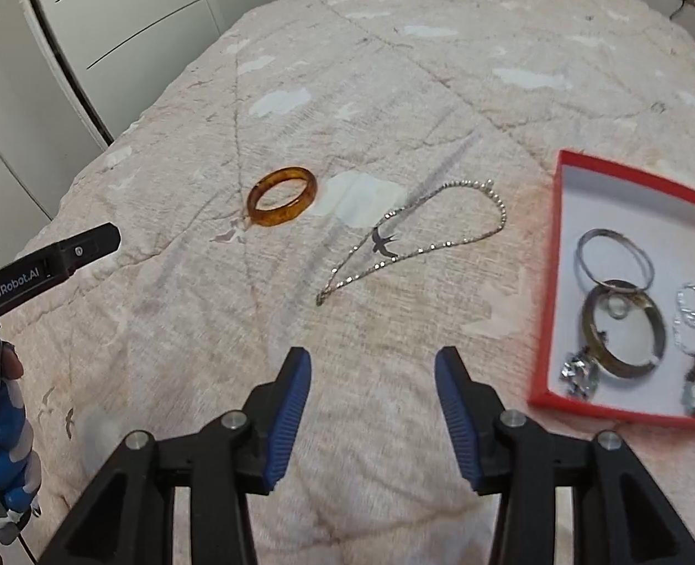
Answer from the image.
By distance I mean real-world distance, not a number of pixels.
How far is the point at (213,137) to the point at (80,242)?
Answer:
Around 34.9 centimetres.
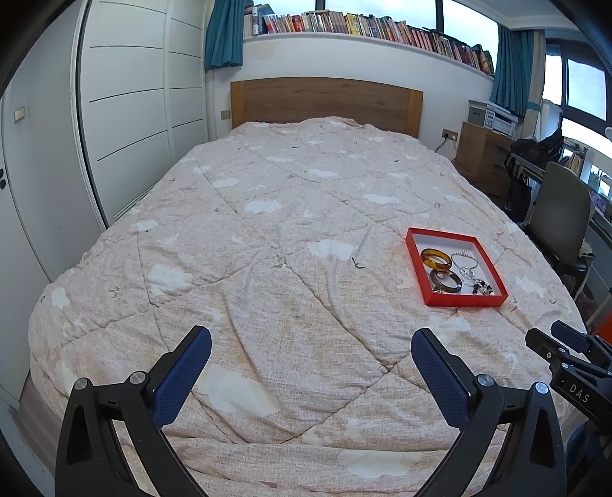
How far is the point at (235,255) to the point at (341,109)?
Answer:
Around 167.9 centimetres.
